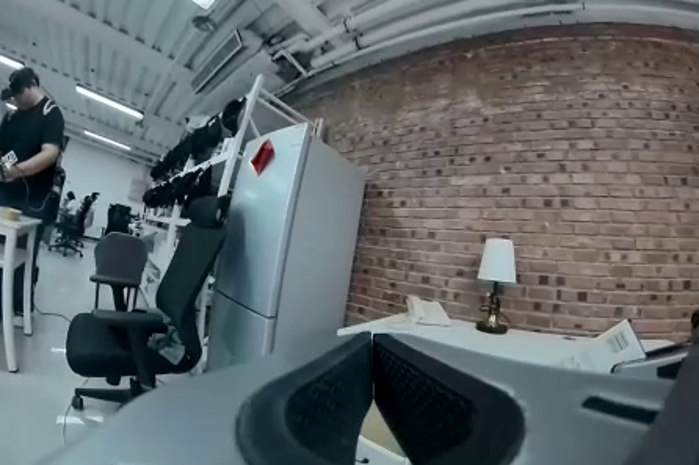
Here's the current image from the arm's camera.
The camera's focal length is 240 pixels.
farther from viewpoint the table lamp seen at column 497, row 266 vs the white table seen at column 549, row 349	the table lamp
